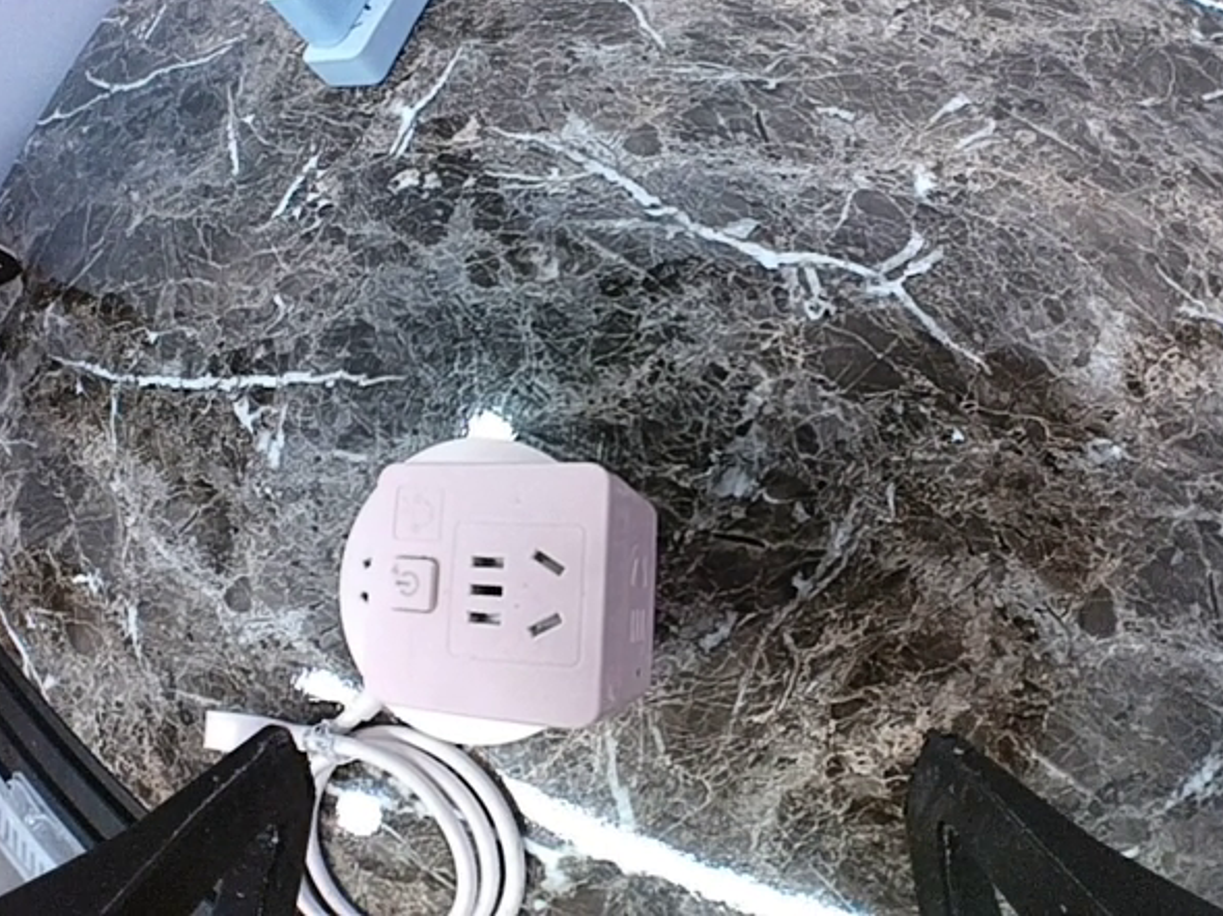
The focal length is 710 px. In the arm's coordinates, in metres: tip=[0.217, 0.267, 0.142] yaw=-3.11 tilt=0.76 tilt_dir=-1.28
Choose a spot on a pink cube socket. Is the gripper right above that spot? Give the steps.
Pink cube socket: pixel (510, 595)
Going straight down, the gripper lands at: (708, 692)
Gap right in the picture: about -0.034 m
Gap up in the picture: about 0.029 m
Picture right, in the arm's axes = (cos(yaw), sin(yaw)) = (cos(-3.11), sin(-3.11)) = (-1.000, -0.032)
Picture up, in the arm's axes = (-sin(yaw), cos(yaw)) = (0.032, -1.000)
Move = gap right * picture right + gap up * picture up = -0.034 * (-1.000, -0.032) + 0.029 * (0.032, -1.000) = (0.035, -0.028) m
Goal = tip + move = (0.217, 0.267) + (0.035, -0.028) = (0.252, 0.239) m
Distance to move = sqrt(0.035^2 + (-0.028)^2) = 0.045 m
Lined up (within 0.02 m)? 0.045 >= 0.02, so no
